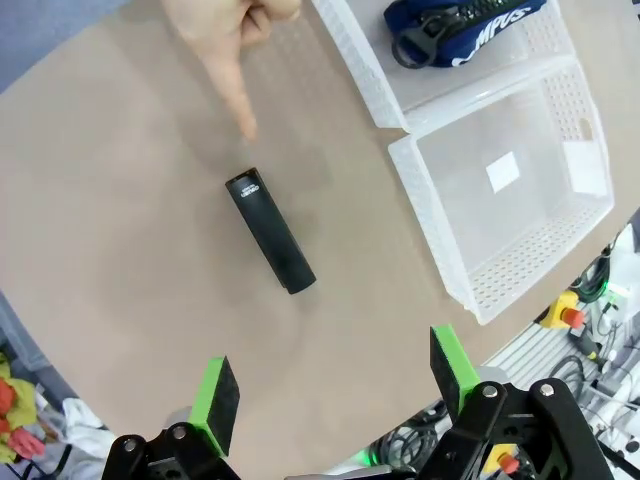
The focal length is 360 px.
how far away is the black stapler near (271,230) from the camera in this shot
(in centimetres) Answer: 30.2
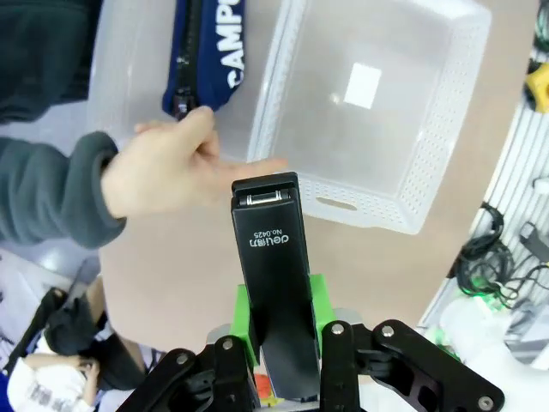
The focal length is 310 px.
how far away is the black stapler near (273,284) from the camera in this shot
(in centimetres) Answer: 13.1
